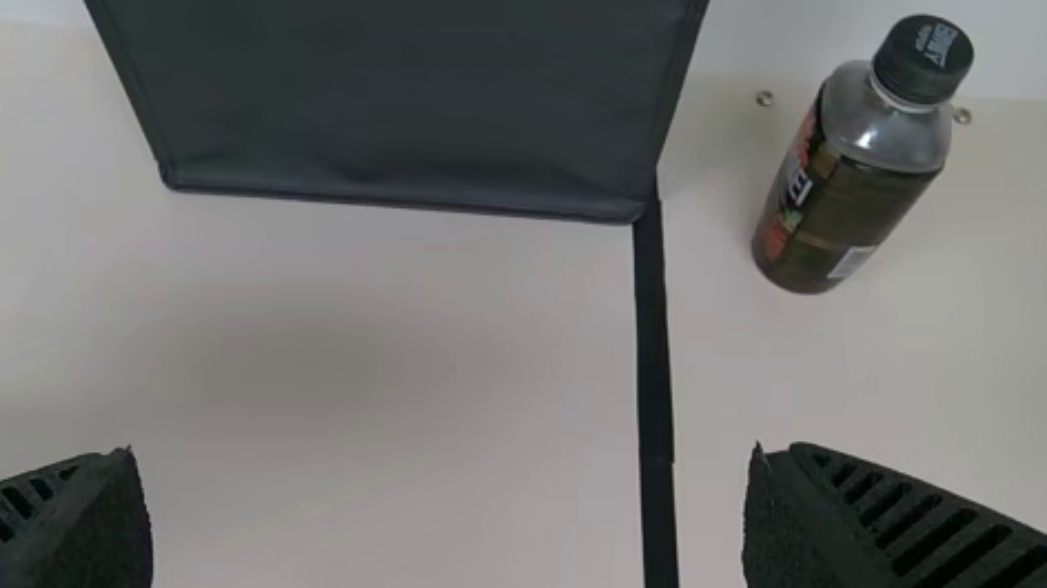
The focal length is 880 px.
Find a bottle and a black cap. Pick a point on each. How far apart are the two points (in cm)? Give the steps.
Bottle: pixel (870, 149), depth ≈ 42.6 cm
Black cap: pixel (923, 61), depth ≈ 39.5 cm
Offset in the image plane ≈ 3.4 cm
Depth offset = 42.6 - 39.5 = 3.1 cm
Distance = √(offset in the image plane² + depth offset²) = √(3.4² + 3.1²) = 4.6 cm
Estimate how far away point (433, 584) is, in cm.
43.6
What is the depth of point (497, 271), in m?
0.521
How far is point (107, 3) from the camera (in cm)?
41.7
